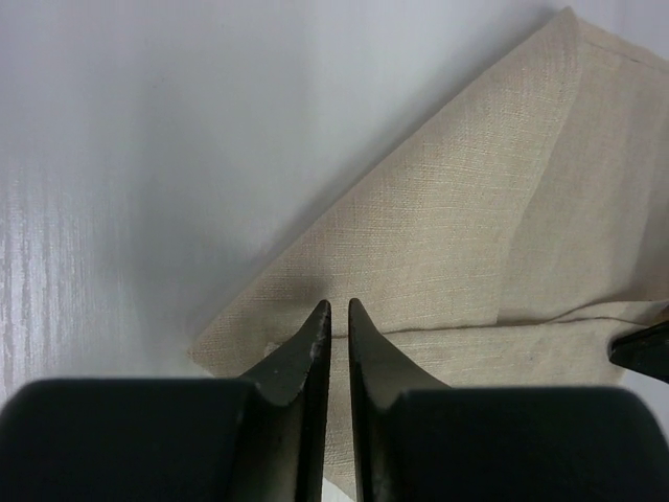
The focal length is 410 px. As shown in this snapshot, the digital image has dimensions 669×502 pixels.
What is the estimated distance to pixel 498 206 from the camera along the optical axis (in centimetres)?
19.0

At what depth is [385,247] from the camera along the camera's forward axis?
0.17 m

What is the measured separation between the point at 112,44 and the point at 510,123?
15.2 cm

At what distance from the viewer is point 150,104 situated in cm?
12.5

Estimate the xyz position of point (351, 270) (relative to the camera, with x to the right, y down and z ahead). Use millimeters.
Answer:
(5, 7, 164)

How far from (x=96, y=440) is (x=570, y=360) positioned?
0.936ft

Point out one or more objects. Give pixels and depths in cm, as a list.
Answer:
- napkin (470, 241): 19.2 cm

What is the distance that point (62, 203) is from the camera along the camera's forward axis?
118 mm

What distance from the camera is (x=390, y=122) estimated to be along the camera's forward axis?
0.552 feet

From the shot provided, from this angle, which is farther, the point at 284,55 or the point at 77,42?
the point at 284,55

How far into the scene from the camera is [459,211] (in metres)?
0.18

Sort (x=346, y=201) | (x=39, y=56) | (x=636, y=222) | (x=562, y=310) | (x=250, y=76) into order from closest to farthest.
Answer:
(x=39, y=56) → (x=250, y=76) → (x=346, y=201) → (x=562, y=310) → (x=636, y=222)

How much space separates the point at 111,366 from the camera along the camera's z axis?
13.2 cm

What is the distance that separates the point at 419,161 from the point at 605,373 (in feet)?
0.74

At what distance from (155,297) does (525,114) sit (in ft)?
0.54

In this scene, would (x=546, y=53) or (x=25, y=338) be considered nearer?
(x=25, y=338)

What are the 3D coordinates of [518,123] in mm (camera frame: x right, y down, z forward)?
(78, -56, 177)

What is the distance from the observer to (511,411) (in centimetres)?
3.2
